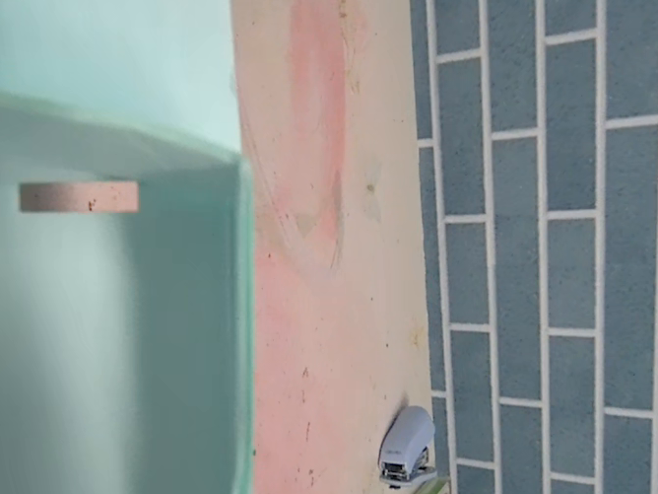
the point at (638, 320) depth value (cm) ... 57.1
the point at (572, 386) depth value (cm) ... 60.0
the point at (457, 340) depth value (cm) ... 63.0
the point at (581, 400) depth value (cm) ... 59.9
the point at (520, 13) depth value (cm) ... 56.3
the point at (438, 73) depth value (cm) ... 59.4
